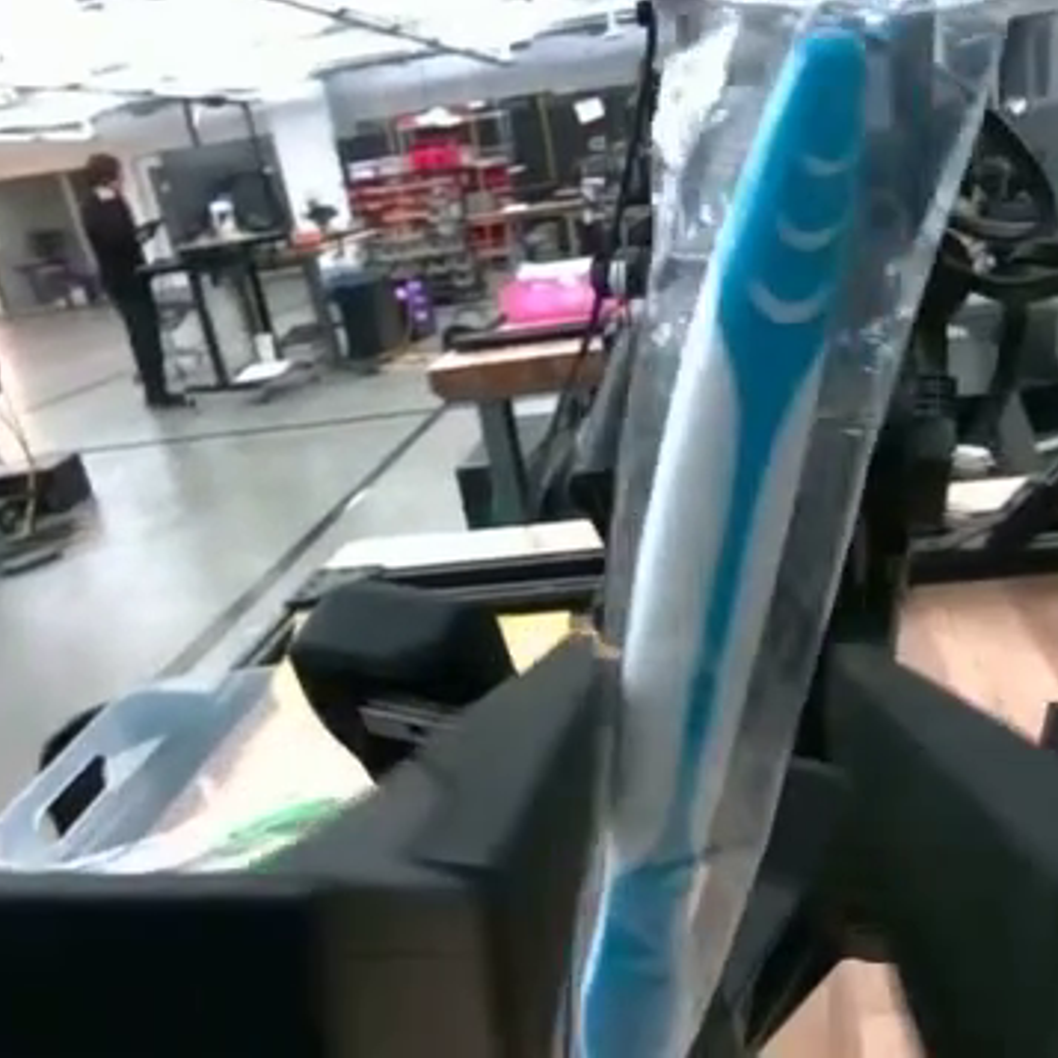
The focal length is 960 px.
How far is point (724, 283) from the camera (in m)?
0.099
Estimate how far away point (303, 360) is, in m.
6.166
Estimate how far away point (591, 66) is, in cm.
538.7
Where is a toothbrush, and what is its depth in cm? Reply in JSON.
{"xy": [736, 434], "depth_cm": 10.1}
